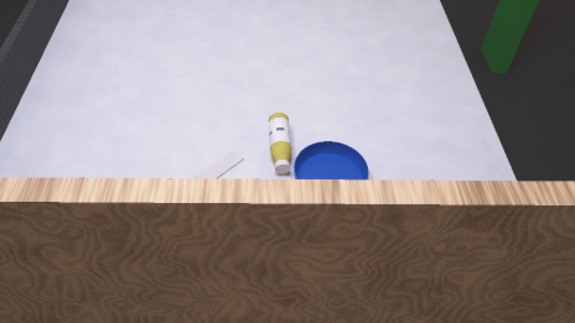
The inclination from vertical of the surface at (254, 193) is 90°.
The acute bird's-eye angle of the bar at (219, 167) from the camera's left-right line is 46°.
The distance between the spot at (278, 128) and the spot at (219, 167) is 5.8 inches.
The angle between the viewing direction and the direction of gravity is 40°.
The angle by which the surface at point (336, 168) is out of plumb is 90°.
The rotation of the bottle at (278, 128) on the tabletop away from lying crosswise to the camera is 86°.
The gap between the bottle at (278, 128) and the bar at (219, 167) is 2.2 inches.
